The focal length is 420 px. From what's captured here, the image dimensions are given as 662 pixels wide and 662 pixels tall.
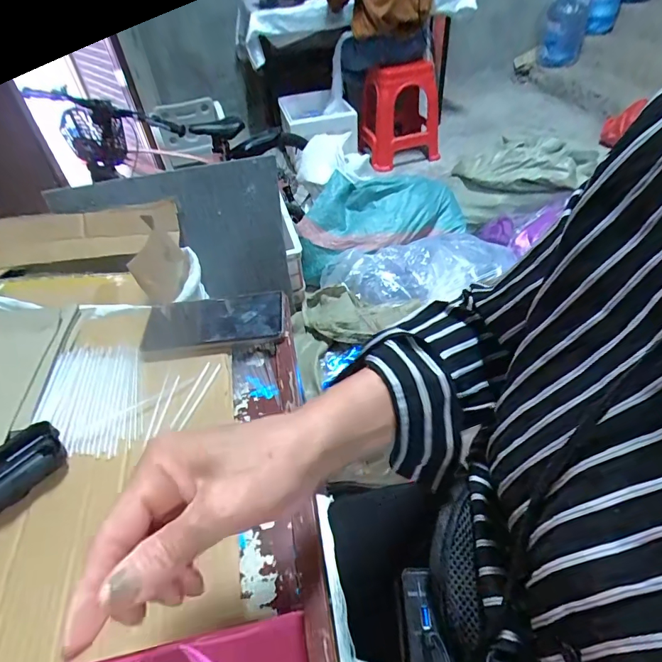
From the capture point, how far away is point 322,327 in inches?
43.97

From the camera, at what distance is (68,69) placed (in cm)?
203.9

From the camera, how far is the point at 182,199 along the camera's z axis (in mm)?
1070

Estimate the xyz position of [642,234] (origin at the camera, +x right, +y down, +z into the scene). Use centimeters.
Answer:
(15.8, -4.9, 21.3)

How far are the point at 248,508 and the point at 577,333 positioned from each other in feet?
0.663

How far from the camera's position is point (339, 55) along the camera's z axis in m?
2.263

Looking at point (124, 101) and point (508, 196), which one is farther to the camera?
point (124, 101)

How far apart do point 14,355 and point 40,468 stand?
17.3 centimetres

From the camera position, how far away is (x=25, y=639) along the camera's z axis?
34.7 cm

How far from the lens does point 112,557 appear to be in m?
0.200

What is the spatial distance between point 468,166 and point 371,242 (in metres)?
0.687

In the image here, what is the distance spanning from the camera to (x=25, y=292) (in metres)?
0.818

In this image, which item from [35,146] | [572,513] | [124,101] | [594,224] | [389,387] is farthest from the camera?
[124,101]

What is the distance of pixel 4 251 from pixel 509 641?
123.0 centimetres

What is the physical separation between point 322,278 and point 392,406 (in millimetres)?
1282

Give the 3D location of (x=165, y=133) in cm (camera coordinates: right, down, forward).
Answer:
(-68.7, -82.3, 174.3)

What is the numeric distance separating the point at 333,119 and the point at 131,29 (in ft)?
3.632

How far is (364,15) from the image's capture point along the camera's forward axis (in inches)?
76.88

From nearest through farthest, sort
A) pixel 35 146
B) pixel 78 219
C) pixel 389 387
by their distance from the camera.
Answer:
pixel 389 387 < pixel 78 219 < pixel 35 146

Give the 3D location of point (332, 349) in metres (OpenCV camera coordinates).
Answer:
(0.003, 0.049, 1.084)

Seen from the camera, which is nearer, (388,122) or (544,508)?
(544,508)

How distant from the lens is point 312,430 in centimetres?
24.1

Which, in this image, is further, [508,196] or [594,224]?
[508,196]
